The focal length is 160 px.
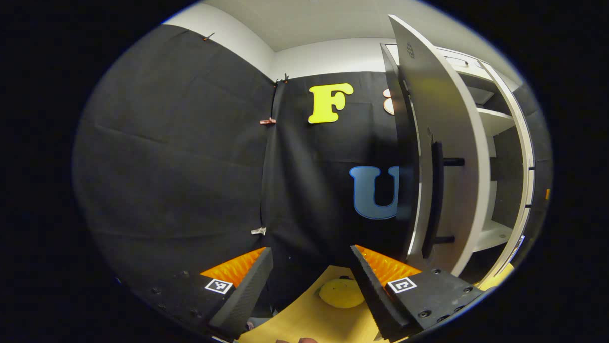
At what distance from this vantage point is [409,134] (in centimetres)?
33.1

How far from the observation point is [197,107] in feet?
1.618

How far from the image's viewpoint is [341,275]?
2.325 feet

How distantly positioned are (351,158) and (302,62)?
102.5 cm

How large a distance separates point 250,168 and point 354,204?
59.4 centimetres

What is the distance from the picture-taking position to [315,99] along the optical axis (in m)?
0.927

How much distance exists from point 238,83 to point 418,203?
3.123 feet

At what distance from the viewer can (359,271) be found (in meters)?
0.096

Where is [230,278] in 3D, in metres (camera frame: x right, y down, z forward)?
(-0.051, 0.082, 0.077)

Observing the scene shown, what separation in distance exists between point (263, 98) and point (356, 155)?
26.79 inches

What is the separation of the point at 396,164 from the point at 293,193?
1.972 feet

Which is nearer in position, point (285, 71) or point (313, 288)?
point (313, 288)

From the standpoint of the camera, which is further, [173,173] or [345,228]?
[345,228]

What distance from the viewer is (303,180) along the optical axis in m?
0.908

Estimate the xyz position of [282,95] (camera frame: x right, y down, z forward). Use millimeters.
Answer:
(-156, -605, 1000)

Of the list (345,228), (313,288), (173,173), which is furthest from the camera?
(345,228)

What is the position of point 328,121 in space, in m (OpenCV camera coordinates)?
(0.138, -0.331, 0.892)

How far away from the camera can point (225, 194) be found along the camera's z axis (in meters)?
0.648

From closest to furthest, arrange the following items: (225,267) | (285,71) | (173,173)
(225,267), (173,173), (285,71)

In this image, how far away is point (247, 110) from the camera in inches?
30.12

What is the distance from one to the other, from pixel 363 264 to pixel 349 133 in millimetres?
847

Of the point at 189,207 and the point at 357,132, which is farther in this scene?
the point at 357,132

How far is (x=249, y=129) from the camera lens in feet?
2.601
